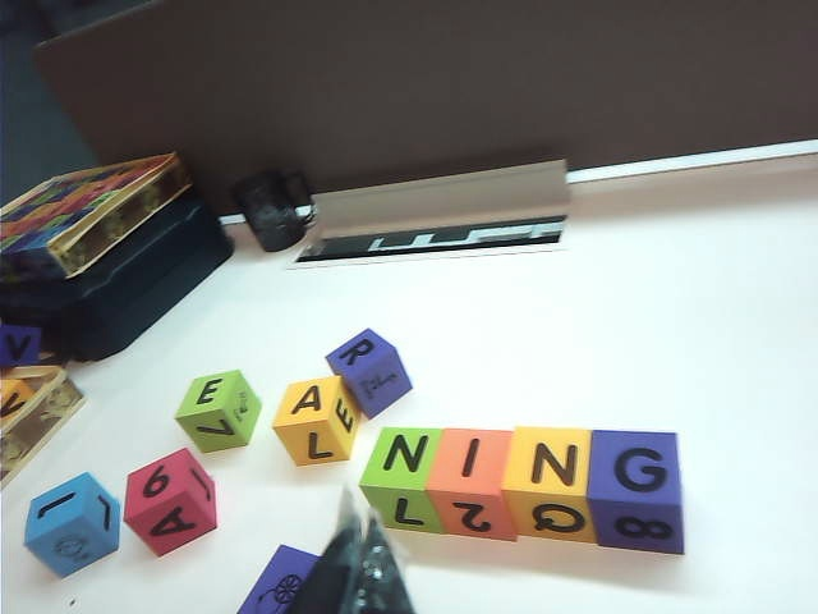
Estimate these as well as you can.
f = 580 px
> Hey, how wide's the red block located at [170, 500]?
approximately 3.0 inches
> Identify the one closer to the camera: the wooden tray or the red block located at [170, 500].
the red block
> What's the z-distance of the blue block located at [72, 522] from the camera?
approximately 18.7 inches
